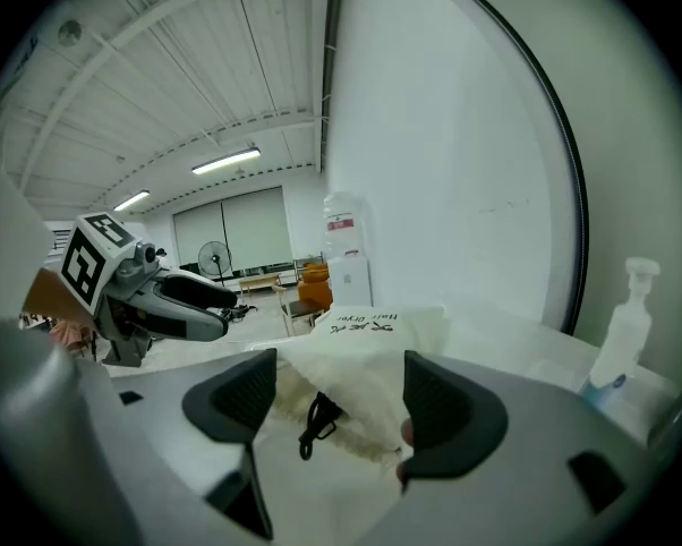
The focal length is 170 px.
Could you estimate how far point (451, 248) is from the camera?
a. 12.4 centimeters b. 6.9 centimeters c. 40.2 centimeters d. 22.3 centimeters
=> c.
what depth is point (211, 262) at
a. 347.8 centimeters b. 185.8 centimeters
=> a.
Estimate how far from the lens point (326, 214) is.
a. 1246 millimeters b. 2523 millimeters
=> a.
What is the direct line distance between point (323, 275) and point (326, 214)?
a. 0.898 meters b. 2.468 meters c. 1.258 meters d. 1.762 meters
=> a.
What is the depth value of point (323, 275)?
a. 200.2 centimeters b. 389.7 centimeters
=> a.
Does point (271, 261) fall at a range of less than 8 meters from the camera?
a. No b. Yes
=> b.
